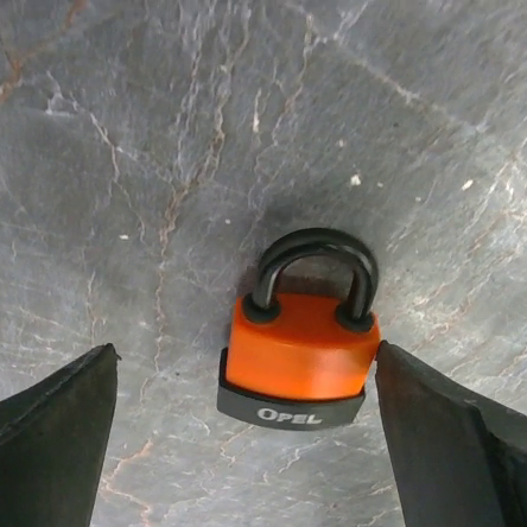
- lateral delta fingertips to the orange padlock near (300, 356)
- Around 15 millimeters to the right.
